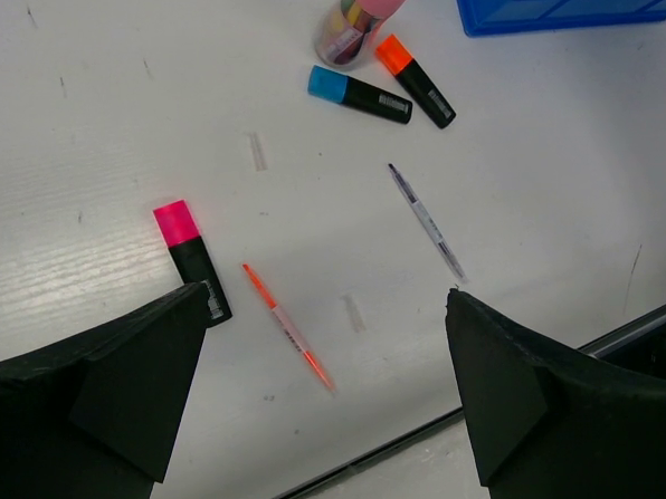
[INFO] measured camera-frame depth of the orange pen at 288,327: 39cm
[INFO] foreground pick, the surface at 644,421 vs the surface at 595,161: the surface at 644,421
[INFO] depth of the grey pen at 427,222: 44cm
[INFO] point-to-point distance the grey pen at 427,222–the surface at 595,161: 25cm
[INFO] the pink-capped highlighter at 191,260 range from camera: 35cm
